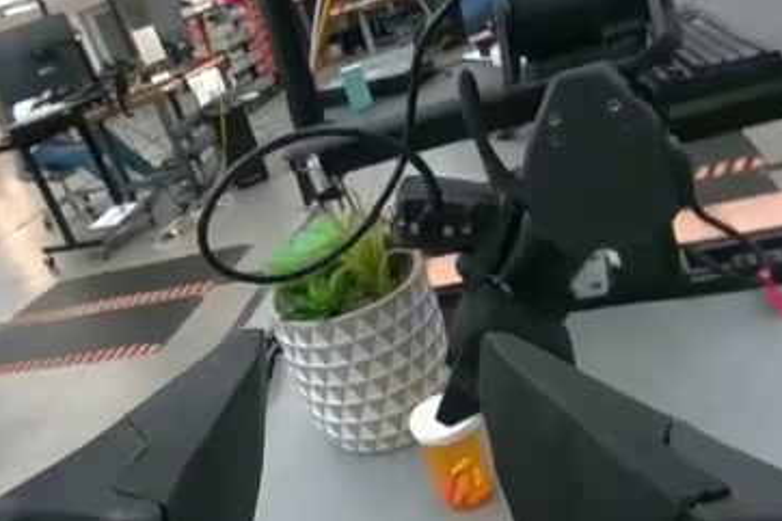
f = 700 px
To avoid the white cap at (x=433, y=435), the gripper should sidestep left.
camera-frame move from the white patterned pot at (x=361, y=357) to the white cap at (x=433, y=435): 40 mm right, 38 mm down and 64 mm back
